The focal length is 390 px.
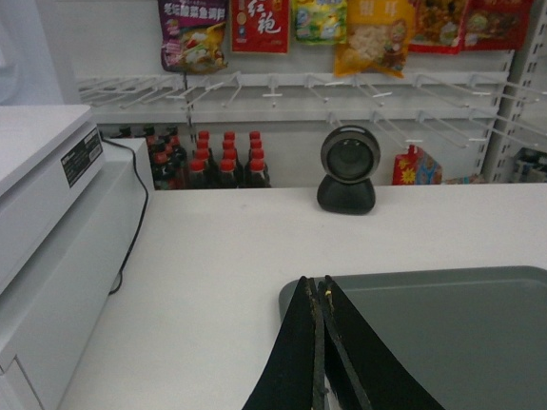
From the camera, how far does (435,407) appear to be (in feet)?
0.20

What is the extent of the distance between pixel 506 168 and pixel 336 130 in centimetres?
86.4

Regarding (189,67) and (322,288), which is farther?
(189,67)

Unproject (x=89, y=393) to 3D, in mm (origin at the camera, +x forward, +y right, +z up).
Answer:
(349, -166, -171)

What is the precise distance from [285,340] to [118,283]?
45.0 cm

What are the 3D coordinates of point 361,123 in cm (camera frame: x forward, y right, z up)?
(110.5, 25.3, 23.7)

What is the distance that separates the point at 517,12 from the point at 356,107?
443 mm

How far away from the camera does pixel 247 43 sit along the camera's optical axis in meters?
0.95

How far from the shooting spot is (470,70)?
1.04 meters

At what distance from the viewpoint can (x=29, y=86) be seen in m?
0.51

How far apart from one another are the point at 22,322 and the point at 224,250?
0.922 ft

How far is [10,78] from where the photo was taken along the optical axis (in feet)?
1.63

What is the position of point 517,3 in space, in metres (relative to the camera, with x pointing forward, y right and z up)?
(0.916, 0.593, 0.491)

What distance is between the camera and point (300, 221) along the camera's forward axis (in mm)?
603

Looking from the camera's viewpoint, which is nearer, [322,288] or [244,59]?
[322,288]

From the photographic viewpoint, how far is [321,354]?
78mm

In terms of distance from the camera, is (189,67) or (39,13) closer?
(39,13)

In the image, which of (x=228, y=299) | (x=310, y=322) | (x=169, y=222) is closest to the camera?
(x=310, y=322)

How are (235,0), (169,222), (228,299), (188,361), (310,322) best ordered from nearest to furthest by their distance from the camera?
(310,322)
(188,361)
(228,299)
(169,222)
(235,0)

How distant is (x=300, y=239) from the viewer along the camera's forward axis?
0.56m

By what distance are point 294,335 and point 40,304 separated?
0.30 m

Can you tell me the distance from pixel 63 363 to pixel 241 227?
304 mm

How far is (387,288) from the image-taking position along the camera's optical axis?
45.8 cm
